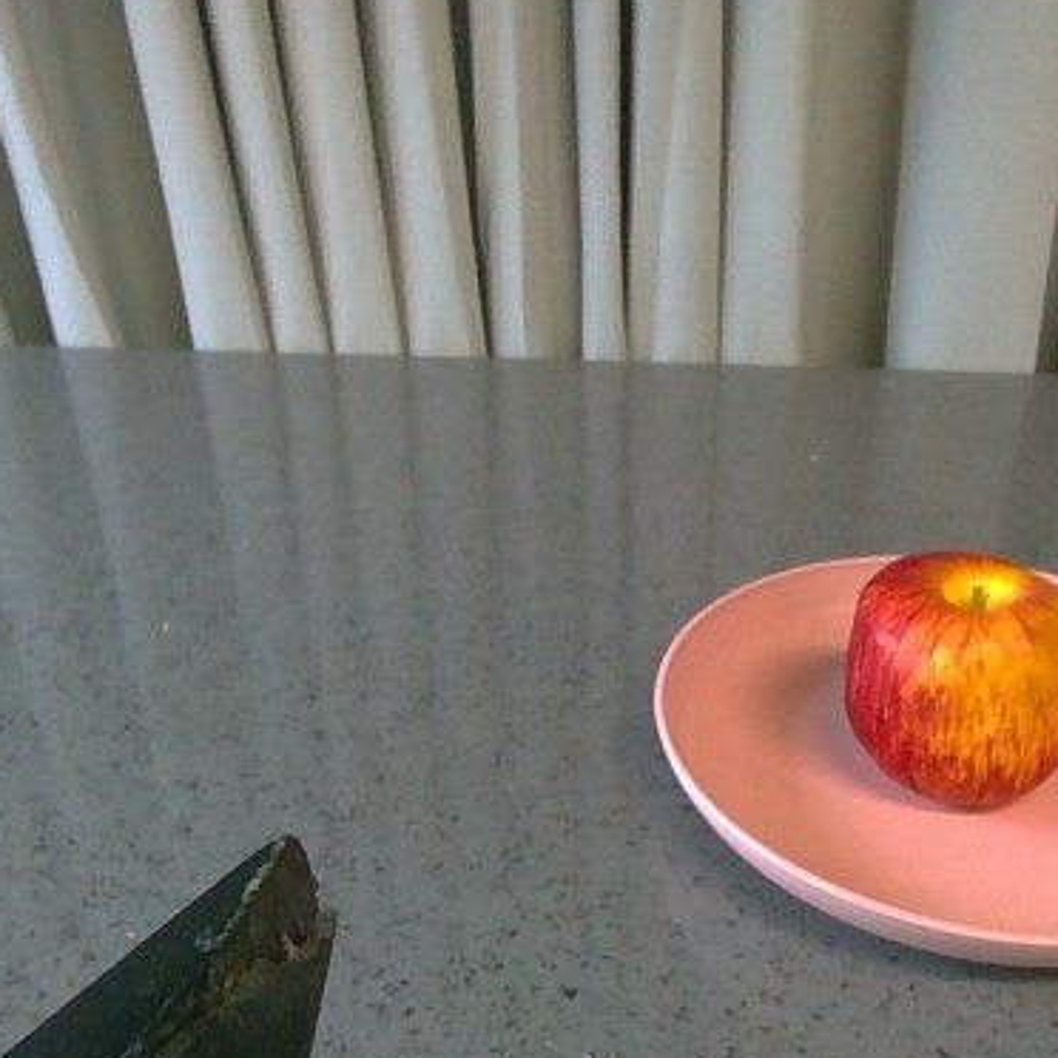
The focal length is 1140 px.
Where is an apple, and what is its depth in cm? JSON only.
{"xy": [971, 678], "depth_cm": 30.4}
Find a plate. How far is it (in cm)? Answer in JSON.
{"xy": [743, 811], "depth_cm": 32.4}
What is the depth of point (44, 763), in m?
0.36
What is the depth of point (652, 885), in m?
0.31
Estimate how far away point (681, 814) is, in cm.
34.0
